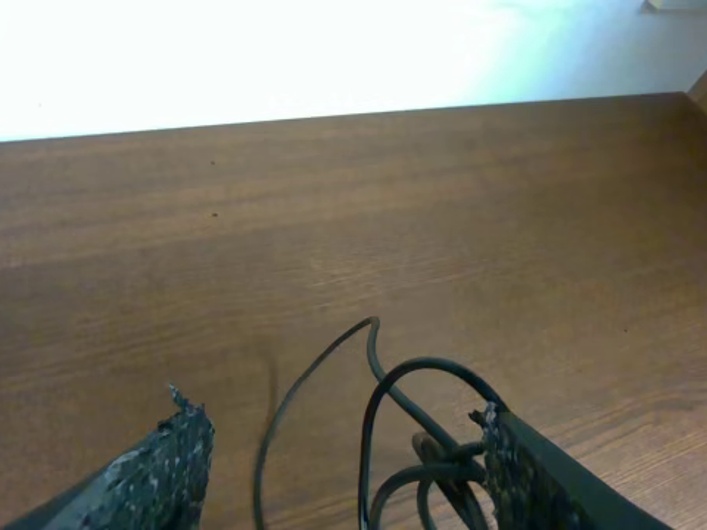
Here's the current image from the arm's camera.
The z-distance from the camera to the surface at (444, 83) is 22.6in.
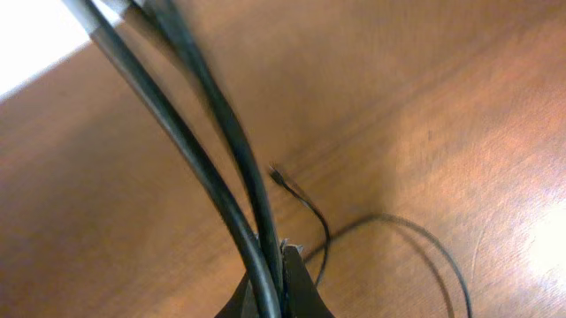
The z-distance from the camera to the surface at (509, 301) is 9.5in.
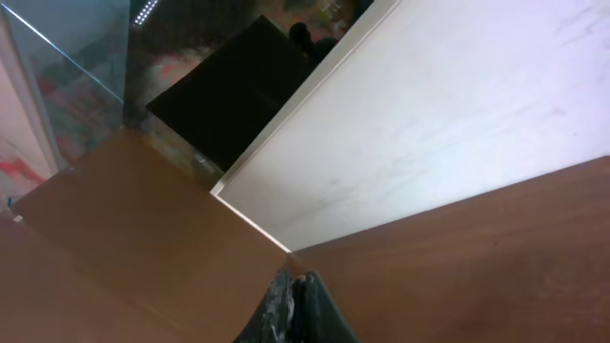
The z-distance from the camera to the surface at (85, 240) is 34.7in.
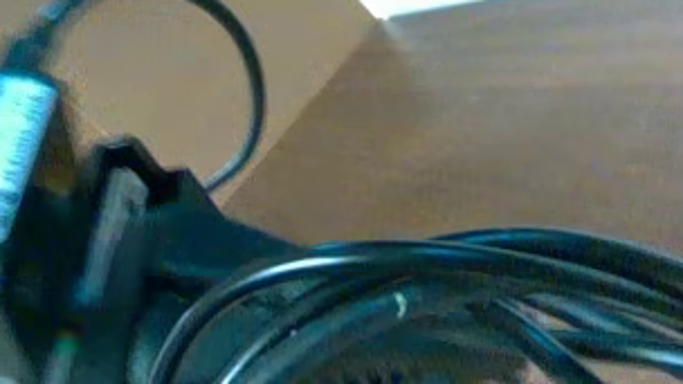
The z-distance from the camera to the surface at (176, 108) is 40.2in.
